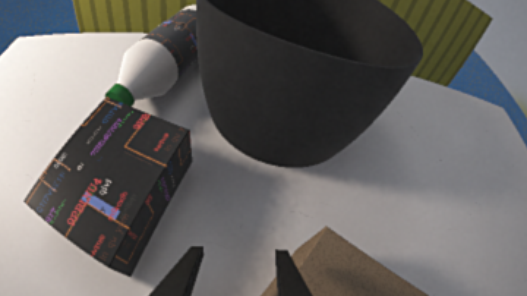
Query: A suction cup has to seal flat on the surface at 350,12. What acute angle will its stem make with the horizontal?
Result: 2 degrees
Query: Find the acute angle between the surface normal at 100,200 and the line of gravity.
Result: 0 degrees
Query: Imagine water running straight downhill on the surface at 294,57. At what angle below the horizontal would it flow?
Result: 89 degrees
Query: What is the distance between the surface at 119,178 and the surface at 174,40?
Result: 17 cm
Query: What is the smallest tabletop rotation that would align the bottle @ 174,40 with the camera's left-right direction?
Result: 73 degrees
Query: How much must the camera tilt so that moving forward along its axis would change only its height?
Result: 37 degrees
